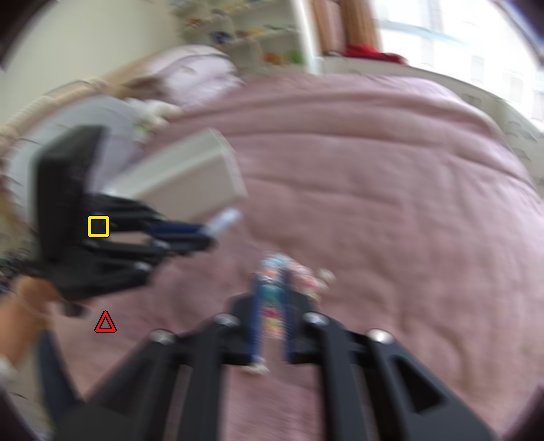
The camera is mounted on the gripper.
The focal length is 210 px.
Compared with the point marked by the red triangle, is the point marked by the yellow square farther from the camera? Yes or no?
No
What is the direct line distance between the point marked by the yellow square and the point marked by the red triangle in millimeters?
Approximately 214 mm
